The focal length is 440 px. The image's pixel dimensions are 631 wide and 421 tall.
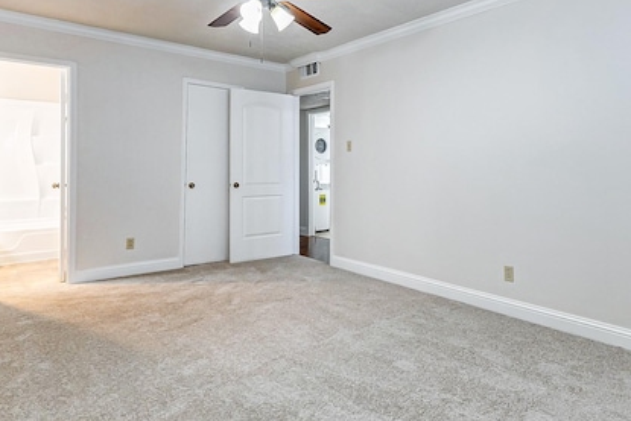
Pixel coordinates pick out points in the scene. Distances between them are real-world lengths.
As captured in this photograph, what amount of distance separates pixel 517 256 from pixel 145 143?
371 cm

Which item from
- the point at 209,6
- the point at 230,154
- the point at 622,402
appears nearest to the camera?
the point at 622,402

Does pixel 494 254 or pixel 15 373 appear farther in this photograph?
pixel 494 254

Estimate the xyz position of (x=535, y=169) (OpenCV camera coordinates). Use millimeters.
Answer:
(1584, -293, 2983)

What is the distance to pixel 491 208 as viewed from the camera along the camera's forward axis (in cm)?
331

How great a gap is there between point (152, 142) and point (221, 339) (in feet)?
8.37

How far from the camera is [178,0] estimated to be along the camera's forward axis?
3.39 m

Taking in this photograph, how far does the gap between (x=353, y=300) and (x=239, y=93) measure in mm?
2740

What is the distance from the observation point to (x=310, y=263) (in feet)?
16.6

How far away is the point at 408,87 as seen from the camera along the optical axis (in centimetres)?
390

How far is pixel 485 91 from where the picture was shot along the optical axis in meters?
3.25

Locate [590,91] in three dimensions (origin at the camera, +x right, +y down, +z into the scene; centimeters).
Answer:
(180, -77, 263)

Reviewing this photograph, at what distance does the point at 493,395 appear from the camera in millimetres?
2165

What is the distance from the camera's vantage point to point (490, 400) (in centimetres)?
213

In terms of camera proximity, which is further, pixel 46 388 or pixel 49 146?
pixel 49 146

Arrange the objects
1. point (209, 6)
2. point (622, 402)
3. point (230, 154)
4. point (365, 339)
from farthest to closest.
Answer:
point (230, 154), point (209, 6), point (365, 339), point (622, 402)

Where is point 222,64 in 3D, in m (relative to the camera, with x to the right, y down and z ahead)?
(-1.05, -1.70, 5.08)

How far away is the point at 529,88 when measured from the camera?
2960mm

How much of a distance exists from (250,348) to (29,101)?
16.1 ft

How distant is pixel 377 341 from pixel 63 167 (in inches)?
131

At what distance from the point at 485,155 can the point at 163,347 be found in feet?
8.53

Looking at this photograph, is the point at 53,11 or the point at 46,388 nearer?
the point at 46,388

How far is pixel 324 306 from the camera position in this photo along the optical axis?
3.59 metres
